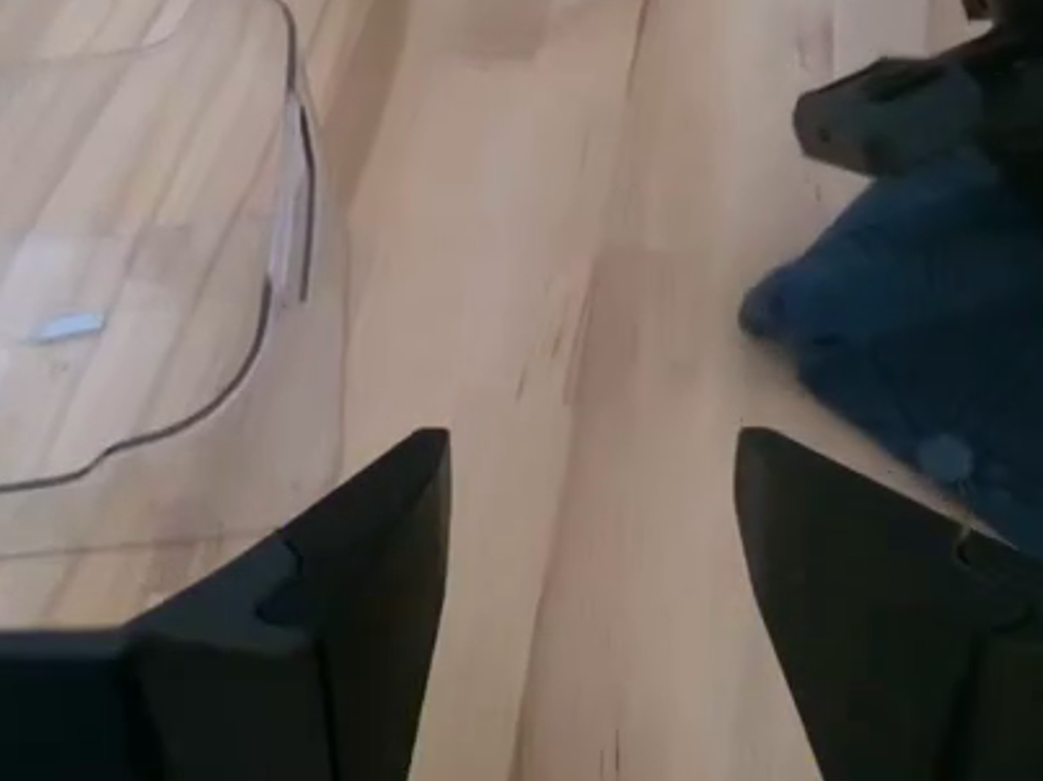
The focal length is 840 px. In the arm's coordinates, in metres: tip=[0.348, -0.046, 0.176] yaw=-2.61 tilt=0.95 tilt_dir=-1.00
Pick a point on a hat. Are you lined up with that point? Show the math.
Hat: pixel (1033, 399)
Where the gripper would land if lowered straight down: (594, 722)
Gap right in the picture ≈ 0.149 m
Gap up in the picture ≈ 0.090 m
Picture right, in the arm's axes = (cos(yaw), sin(yaw)) = (cos(-2.61), sin(-2.61)) = (-0.862, -0.507)
Picture up, in the arm's axes = (-sin(yaw), cos(yaw)) = (0.507, -0.862)
Move = gap right × picture right + gap up × picture up = 0.149 × (-0.862, -0.507) + 0.090 × (0.507, -0.862) = (-0.083, -0.153) m
Target = tip + move = (0.348, -0.046) + (-0.083, -0.153) = (0.265, -0.199) m
Distance to move = √((-0.083)² + (-0.153)²) = 0.174 m
Lined up (within 0.02 m)? 0.174 ≥ 0.02, so no
